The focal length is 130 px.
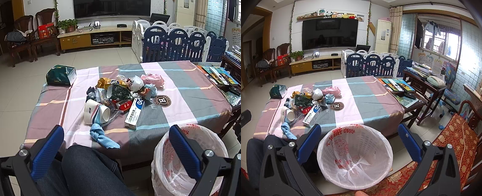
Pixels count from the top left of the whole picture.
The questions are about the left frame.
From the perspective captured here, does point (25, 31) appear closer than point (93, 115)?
No

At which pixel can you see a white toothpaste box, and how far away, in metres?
(135, 113), 0.458 metres

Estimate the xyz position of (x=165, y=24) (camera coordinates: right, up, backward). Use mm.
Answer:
(910, 1451, -2151)

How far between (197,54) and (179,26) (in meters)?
0.89

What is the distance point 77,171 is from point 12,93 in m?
1.87

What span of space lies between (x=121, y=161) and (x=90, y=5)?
274.0cm

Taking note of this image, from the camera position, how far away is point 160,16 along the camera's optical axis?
2.33 m

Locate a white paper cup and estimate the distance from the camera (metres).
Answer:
[96, 111], 0.422 metres

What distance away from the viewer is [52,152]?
0.09 meters

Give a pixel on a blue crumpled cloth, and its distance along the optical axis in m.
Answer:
(102, 137), 0.381 m

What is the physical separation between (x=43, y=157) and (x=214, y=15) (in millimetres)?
3380

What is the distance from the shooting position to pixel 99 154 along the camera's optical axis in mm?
330

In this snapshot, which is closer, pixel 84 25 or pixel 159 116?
pixel 159 116

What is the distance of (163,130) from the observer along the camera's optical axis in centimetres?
42.5

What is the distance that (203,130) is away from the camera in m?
0.40

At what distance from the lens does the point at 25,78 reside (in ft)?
5.47

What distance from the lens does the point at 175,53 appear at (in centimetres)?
175.2

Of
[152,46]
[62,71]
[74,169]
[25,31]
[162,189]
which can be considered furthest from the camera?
[25,31]

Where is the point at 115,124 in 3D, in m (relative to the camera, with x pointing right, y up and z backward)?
(-0.018, -0.094, -0.447)

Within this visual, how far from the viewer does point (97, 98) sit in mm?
476

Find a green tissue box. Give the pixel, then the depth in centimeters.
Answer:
(61, 75), 60.2 centimeters
